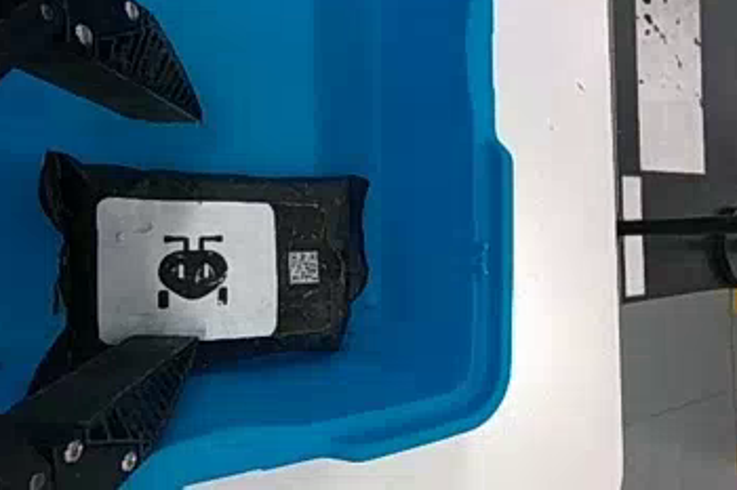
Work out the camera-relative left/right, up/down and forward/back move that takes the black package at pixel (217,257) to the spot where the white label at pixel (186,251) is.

1.0 centimeters to the left, 0.3 centimeters up and 0.6 centimeters back

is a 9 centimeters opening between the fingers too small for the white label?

No

